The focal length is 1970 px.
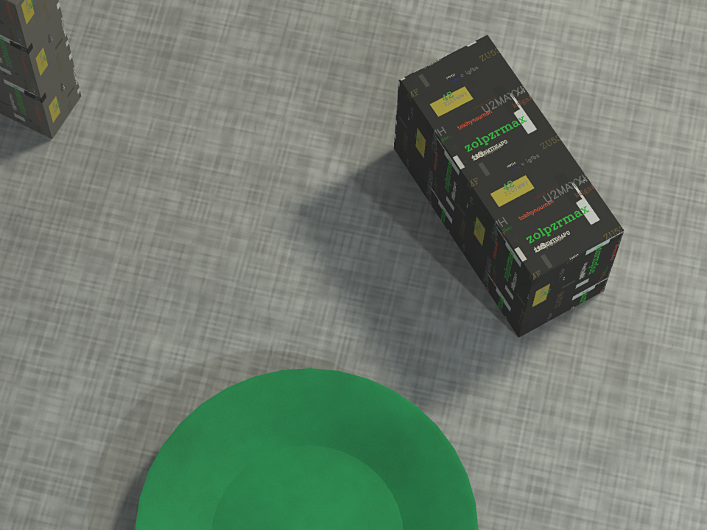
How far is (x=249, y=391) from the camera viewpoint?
121.4cm

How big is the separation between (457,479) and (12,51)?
0.378 metres

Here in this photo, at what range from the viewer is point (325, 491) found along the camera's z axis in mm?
1205

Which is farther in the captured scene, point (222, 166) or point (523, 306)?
point (222, 166)

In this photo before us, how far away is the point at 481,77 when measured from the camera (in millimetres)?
1219

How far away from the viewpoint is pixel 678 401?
1236 millimetres

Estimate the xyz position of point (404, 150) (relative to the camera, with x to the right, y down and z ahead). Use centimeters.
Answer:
(3.3, -7.5, 128.2)

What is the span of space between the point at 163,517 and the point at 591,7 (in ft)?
1.514

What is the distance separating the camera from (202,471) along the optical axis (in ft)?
3.945

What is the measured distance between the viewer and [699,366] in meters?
1.246

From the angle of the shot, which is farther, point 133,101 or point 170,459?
point 133,101

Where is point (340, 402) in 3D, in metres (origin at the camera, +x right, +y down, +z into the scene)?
(-0.008, 0.085, 1.217)

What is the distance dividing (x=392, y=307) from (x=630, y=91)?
0.226 metres

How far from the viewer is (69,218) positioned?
1.281m

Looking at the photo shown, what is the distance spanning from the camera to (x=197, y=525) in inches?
46.94

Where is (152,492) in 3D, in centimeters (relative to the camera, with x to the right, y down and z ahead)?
(-12.1, 13.8, 118.6)

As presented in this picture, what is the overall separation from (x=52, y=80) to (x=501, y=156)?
0.293 meters

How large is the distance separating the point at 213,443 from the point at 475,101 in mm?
265

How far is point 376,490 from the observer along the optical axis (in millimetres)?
1206

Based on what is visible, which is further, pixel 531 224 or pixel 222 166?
pixel 222 166

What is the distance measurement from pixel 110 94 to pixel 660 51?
0.374 m
